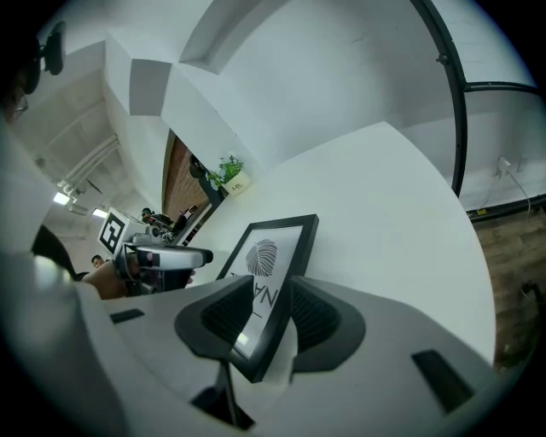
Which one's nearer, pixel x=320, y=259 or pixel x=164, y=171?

pixel x=320, y=259

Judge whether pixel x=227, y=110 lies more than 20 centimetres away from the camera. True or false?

true

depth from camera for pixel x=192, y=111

49 centimetres

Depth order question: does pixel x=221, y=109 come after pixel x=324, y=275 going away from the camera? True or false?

true

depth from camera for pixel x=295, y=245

17 centimetres

